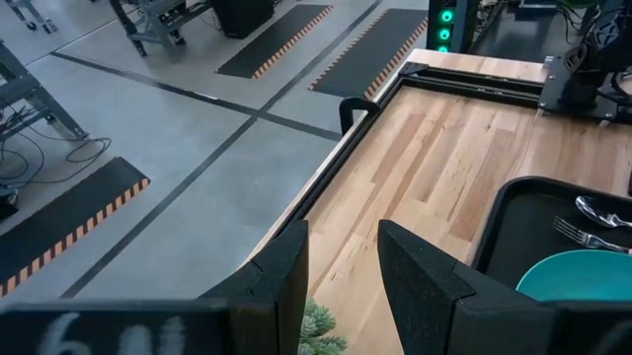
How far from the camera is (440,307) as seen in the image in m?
0.064

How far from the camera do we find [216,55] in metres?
3.230

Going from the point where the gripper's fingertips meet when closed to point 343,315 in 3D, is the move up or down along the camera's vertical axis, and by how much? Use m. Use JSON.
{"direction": "down", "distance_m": 0.181}

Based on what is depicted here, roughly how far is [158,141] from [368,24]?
223.0 cm

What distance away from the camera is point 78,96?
10.336 feet

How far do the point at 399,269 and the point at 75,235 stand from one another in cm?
235.5

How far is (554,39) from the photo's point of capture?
2218 millimetres

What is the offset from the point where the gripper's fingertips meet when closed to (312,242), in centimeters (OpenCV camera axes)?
(-2.0, 9.0, 45.4)

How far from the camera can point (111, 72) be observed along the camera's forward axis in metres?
3.407

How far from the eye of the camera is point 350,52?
2815 millimetres

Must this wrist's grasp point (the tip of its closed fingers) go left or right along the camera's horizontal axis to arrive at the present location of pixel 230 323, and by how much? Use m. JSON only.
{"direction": "left", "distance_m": 0.020}

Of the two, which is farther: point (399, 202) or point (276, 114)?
point (276, 114)

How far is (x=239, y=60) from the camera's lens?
10.059 feet

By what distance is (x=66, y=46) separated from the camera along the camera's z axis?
13.644 ft

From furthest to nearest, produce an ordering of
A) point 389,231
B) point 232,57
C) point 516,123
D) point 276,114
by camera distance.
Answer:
point 232,57
point 276,114
point 516,123
point 389,231

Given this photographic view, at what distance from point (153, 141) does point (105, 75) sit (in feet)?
5.324

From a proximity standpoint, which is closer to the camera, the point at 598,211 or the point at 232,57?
the point at 598,211

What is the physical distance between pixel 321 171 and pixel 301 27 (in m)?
3.134

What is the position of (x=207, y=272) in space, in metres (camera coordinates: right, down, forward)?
(-0.547, 0.461, 1.582)

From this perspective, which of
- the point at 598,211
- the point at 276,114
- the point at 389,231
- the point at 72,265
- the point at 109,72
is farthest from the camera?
the point at 109,72

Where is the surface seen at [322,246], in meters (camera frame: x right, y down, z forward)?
(0.007, 0.115, 0.556)

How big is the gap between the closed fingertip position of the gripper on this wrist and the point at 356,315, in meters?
0.404

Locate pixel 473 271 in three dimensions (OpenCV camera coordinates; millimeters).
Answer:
(34, 20, 70)

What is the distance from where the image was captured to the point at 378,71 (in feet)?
8.288

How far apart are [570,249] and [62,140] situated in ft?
10.946

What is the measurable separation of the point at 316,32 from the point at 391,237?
345.8 centimetres
